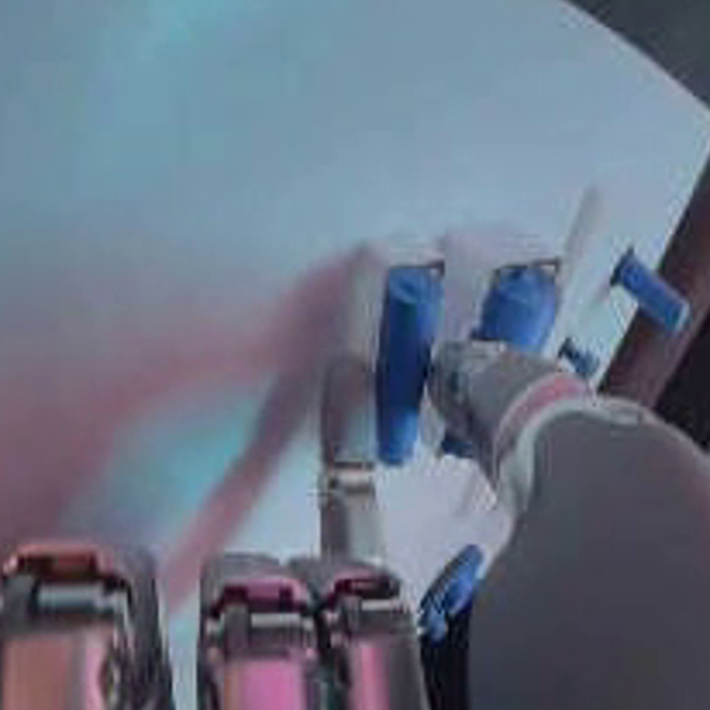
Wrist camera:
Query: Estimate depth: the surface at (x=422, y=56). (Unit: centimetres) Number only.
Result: 10.8
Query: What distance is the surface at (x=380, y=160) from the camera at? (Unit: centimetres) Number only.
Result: 11.7
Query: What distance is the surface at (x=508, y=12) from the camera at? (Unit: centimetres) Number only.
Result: 11.5
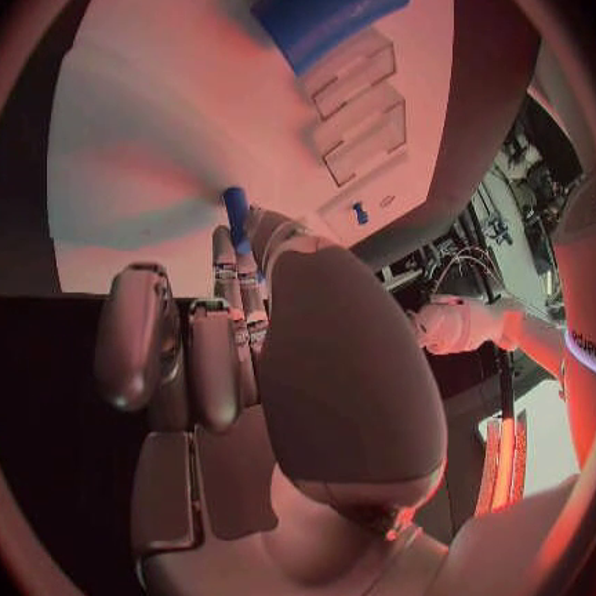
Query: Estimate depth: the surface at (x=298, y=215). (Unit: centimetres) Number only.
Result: 19.3
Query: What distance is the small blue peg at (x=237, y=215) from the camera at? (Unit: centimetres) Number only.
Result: 12.4
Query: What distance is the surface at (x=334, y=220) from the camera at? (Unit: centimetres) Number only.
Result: 22.2
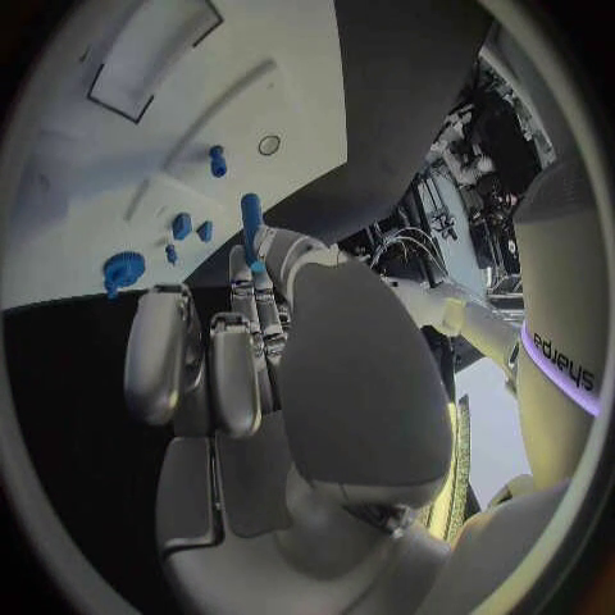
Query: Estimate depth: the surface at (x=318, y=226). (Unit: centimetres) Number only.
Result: 40.4
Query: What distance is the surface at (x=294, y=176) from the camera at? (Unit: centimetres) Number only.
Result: 20.1
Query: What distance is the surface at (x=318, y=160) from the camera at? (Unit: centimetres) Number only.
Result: 19.1
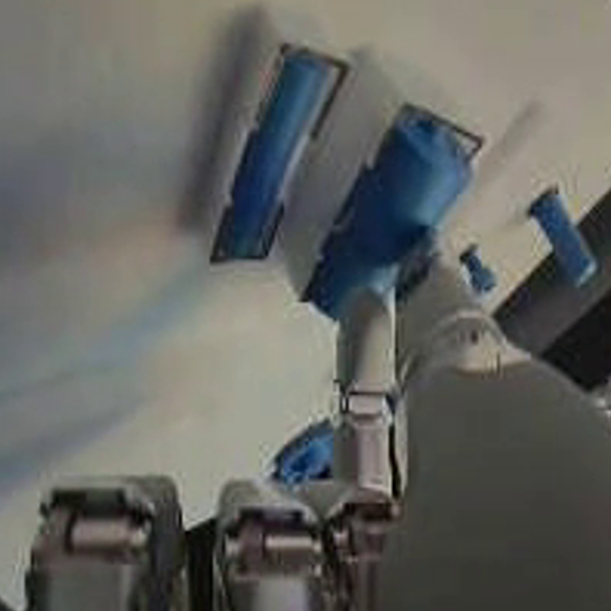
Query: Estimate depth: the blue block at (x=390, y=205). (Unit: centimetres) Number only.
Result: 12.0
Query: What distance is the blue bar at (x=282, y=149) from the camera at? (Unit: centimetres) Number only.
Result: 11.0
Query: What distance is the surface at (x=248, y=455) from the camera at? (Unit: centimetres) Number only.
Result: 28.6
